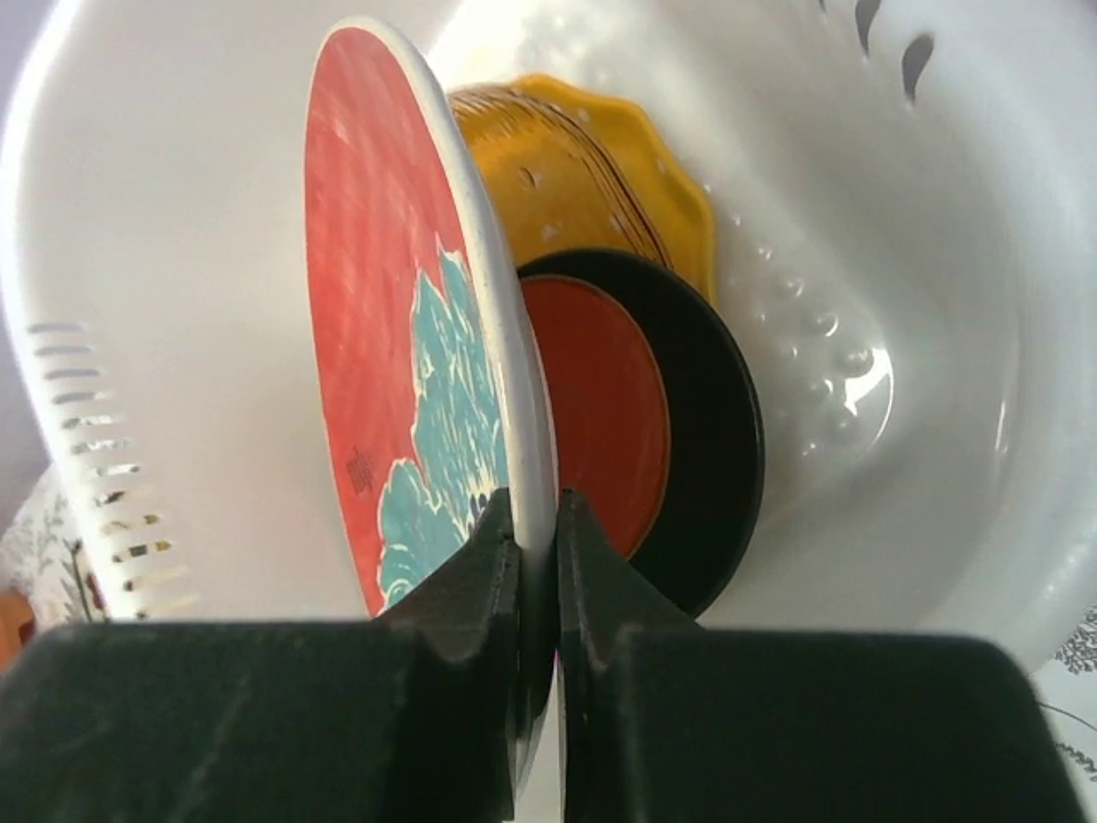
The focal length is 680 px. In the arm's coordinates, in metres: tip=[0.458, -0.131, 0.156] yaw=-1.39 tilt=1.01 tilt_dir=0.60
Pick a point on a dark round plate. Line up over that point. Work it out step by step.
Dark round plate: pixel (691, 549)
Spot straight below the gripper: (691, 478)
Gap right in the picture ≈ 0.000 m
Gap up in the picture ≈ -0.024 m
Picture right, in the arm's axes = (cos(yaw), sin(yaw)) = (cos(-1.39), sin(-1.39)) = (0.180, -0.984)
Picture up, in the arm's axes = (-sin(yaw), cos(yaw)) = (0.984, 0.180)
Move = gap right * picture right + gap up * picture up = 0.000 * (0.180, -0.984) + (-0.024) * (0.984, 0.180) = (-0.024, -0.004) m
Goal = tip + move = (0.458, -0.131) + (-0.024, -0.004) = (0.434, -0.135) m
Length of the move = sqrt((-0.024)^2 + (-0.004)^2) = 0.024 m
Lined up before moving (within 0.02 m)? 0.024 >= 0.02, so no
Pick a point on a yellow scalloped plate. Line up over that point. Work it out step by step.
Yellow scalloped plate: pixel (580, 172)
Spot straight below the gripper: (691, 478)
Gap right in the picture ≈ -0.056 m
Gap up in the picture ≈ 0.119 m
Picture right, in the arm's axes = (cos(yaw), sin(yaw)) = (cos(-1.39), sin(-1.39)) = (0.180, -0.984)
Picture up, in the arm's axes = (-sin(yaw), cos(yaw)) = (0.984, 0.180)
Move = gap right * picture right + gap up * picture up = -0.056 * (0.180, -0.984) + 0.119 * (0.984, 0.180) = (0.107, 0.077) m
Goal = tip + move = (0.458, -0.131) + (0.107, 0.077) = (0.565, -0.054) m
Length of the move = sqrt(0.107^2 + 0.077^2) = 0.132 m
Lined up before moving (within 0.02 m)? 0.132 >= 0.02, so no
